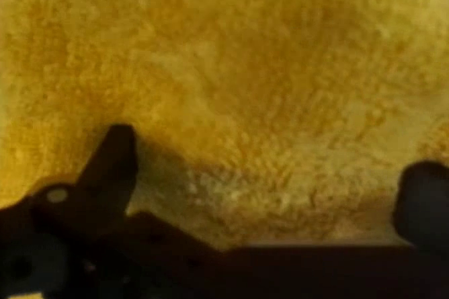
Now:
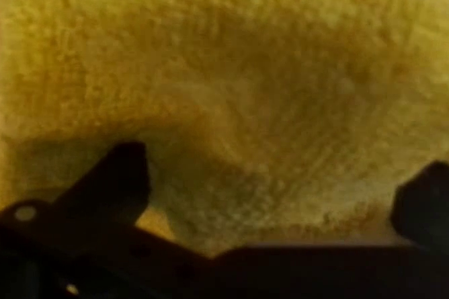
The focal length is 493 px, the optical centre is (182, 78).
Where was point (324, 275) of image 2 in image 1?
on the gripper
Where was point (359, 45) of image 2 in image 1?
moved
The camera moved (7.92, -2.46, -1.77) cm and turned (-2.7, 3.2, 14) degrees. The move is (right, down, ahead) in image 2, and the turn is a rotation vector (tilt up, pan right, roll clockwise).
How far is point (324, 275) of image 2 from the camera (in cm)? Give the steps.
Same point in image 1: it moves with the camera, so can't triangulate
Estimated depth: about 8.0 cm
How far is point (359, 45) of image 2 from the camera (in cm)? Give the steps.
Same point in image 1: it moved, so can't triangulate
Estimated depth: about 11.1 cm
